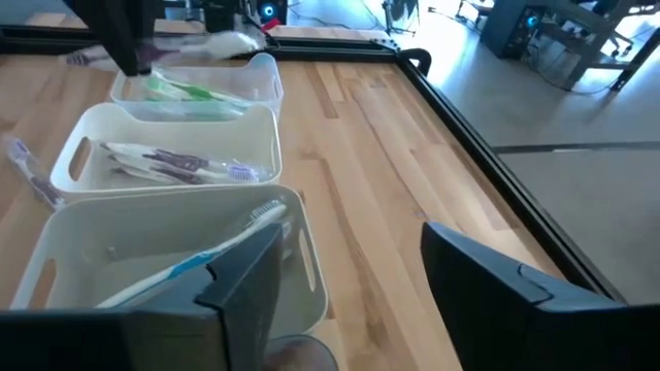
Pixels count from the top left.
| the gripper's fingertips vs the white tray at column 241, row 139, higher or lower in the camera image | lower |
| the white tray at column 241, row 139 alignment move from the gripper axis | left: 11.9 cm; down: 4.2 cm |
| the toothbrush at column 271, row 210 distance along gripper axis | 17.0 cm |
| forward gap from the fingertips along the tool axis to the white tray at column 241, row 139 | 31.6 cm |
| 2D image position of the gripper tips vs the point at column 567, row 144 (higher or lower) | lower |
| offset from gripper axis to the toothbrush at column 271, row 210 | left: 6.0 cm; down: 7.0 cm |
